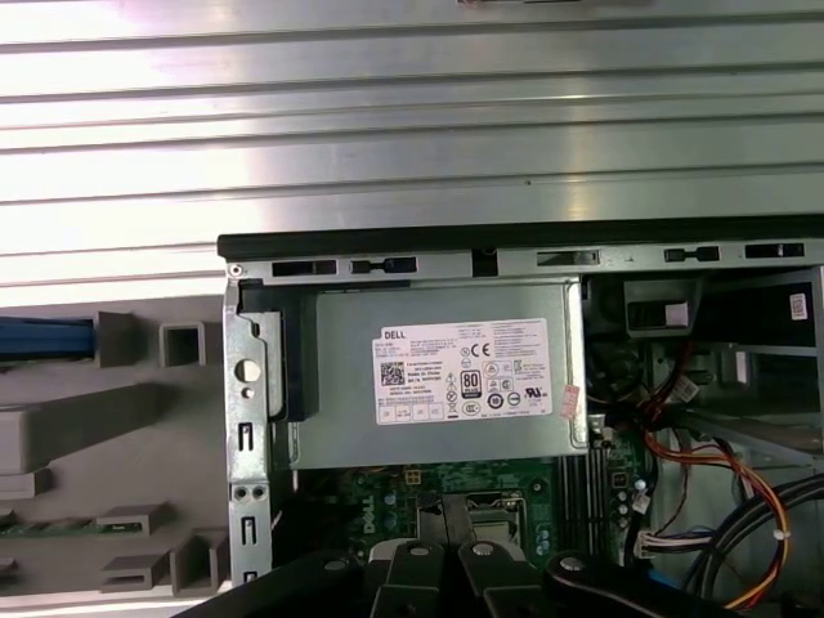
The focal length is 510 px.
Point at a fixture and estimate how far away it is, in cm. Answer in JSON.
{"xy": [77, 425], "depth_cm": 27.5}
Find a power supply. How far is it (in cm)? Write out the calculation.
Position in the image: (438, 385)
Endpoints: (318, 380), (582, 367)
Size in pixels = sqrt((582 - 318)**2 + (380 - 367)**2) = 264 px
Actual size ~ 11.6 cm
Depth = focal length * actual size / size in pixels = 510 * 11.6 / 264 = 22.4 cm
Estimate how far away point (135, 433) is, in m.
0.369
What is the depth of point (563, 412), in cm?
22.3
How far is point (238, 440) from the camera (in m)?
0.206
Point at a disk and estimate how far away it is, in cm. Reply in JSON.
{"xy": [45, 339], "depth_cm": 29.0}
